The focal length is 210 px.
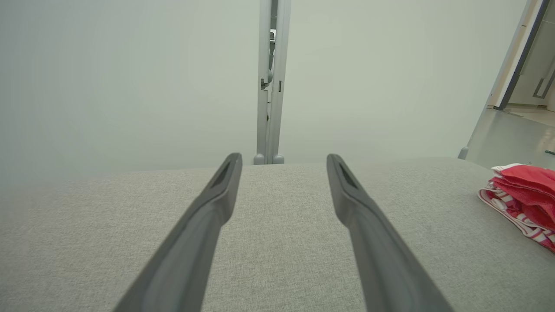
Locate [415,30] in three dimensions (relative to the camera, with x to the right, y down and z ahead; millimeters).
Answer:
(462, -397, 690)

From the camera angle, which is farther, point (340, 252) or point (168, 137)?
point (168, 137)

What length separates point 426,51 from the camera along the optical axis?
0.731m

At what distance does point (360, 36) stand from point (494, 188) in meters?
0.538

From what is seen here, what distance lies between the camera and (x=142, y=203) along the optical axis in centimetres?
30.8

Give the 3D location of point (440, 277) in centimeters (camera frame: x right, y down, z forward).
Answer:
(18.5, 14.6, 23.2)

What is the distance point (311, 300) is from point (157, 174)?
0.335m

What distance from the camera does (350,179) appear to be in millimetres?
91

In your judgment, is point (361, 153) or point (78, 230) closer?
point (78, 230)

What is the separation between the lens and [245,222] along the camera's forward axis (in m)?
0.287

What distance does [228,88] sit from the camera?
25.73 inches

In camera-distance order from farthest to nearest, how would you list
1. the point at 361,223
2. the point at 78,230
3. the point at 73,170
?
the point at 73,170
the point at 78,230
the point at 361,223

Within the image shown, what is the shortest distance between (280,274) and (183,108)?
576 millimetres

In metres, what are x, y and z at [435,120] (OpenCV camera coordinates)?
(0.667, -0.120, 0.875)

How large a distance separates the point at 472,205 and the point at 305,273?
0.344 meters

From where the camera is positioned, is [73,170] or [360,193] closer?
[360,193]

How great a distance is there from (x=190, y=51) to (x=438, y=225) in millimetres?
680

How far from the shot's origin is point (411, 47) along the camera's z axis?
71.4 cm

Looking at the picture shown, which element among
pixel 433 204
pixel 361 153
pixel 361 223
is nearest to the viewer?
pixel 361 223

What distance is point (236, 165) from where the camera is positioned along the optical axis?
0.315 ft

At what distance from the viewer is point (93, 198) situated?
0.314 m

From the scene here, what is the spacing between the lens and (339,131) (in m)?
0.791

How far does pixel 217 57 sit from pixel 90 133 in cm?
44.3
